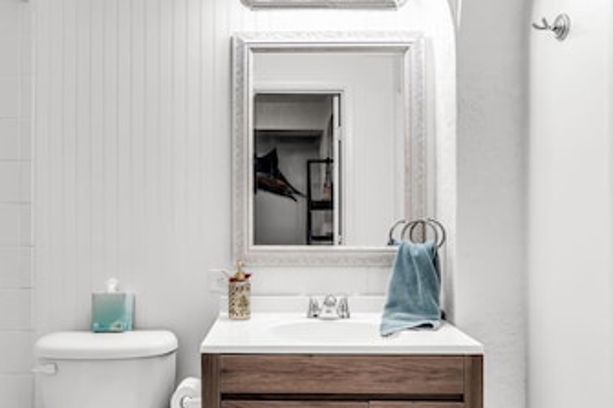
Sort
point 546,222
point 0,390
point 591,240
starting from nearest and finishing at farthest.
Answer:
point 591,240
point 546,222
point 0,390

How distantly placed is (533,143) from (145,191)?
1.28m

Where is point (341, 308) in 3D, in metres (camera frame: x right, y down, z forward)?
(0.11, 0.35, 2.13)

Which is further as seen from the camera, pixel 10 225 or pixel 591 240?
pixel 10 225

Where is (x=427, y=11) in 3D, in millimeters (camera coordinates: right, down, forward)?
(415, -665, 2236)

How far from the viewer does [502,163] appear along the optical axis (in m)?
1.99

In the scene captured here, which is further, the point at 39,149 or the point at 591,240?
the point at 39,149

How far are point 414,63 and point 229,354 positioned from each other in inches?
47.2

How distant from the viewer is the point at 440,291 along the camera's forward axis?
81.8 inches

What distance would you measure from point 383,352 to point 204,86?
1.12 metres

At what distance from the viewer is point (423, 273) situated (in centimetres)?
203

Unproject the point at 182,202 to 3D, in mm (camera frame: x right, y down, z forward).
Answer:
(-443, -6, 2222)

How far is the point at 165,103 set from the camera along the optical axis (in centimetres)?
222

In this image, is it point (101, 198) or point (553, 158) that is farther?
point (101, 198)

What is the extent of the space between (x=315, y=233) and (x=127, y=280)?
0.69 m

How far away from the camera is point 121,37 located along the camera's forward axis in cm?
221

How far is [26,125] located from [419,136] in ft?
4.55

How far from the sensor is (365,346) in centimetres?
169

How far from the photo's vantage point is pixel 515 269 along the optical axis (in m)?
2.00

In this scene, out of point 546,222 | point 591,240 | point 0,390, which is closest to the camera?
point 591,240

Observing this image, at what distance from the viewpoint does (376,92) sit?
224 cm

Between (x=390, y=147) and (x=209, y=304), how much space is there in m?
0.85

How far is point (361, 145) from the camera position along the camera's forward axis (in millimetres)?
2223
